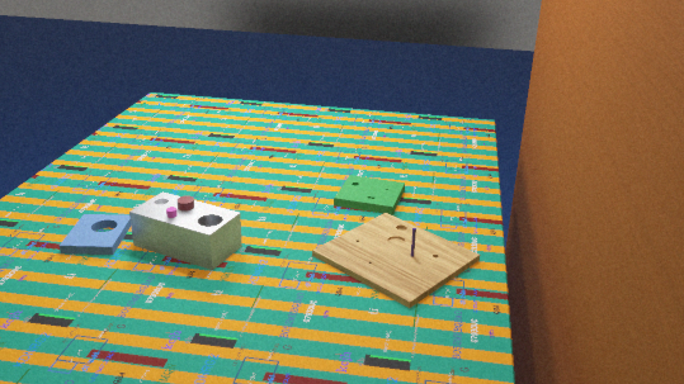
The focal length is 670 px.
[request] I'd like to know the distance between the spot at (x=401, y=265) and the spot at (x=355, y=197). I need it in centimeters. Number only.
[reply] 20.2
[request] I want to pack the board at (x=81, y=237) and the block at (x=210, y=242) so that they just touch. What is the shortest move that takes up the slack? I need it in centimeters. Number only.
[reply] 2.0
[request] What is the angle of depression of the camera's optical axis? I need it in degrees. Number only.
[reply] 27
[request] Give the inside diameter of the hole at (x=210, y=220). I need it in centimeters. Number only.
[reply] 3.5
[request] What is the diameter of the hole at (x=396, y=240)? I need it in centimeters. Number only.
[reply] 2.6
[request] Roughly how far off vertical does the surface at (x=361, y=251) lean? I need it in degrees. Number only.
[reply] 90
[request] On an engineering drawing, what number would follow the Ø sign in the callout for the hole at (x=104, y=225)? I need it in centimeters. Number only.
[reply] 3.6
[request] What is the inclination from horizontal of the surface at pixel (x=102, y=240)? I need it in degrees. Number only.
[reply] 1
